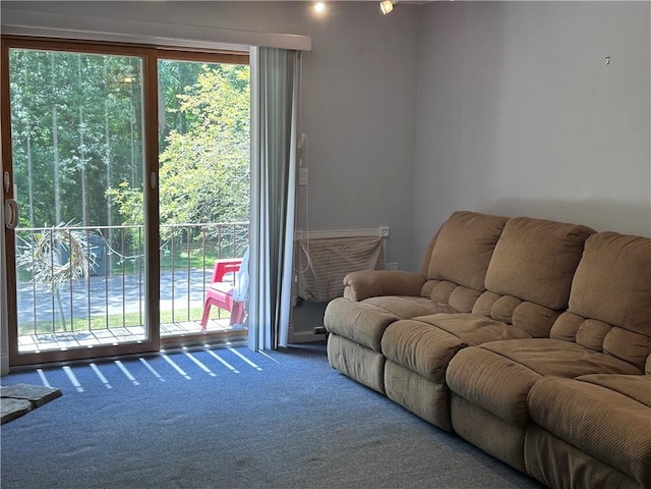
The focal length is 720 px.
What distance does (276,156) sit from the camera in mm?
4797

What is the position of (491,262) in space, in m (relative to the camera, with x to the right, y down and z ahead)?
(0.93, 0.10, 4.03)

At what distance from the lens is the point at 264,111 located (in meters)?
4.72

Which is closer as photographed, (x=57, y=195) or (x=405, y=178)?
(x=57, y=195)

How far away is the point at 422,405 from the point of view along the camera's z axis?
3.54 meters

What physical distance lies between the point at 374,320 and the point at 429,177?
1674 millimetres

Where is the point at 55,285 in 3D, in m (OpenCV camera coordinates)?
(-1.69, 0.26, 4.52)

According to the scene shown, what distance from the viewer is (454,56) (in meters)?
4.94

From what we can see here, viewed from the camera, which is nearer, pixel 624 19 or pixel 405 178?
pixel 624 19

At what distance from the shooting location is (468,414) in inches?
129

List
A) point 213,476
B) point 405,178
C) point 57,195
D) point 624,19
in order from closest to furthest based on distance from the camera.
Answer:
point 213,476
point 624,19
point 57,195
point 405,178

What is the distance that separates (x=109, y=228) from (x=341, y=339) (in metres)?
1.64

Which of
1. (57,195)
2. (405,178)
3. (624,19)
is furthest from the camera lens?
(405,178)

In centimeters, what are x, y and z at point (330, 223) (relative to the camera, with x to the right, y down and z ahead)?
(3, -15, 515)

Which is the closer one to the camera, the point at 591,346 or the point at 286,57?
the point at 591,346

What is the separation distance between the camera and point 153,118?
15.1 ft

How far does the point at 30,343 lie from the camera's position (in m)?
4.48

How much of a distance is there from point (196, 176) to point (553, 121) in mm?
2329

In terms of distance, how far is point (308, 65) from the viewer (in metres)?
4.92

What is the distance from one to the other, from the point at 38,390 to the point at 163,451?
1.08m

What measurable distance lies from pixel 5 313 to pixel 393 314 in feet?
7.44

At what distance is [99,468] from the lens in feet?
10.1

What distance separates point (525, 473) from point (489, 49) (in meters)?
2.74
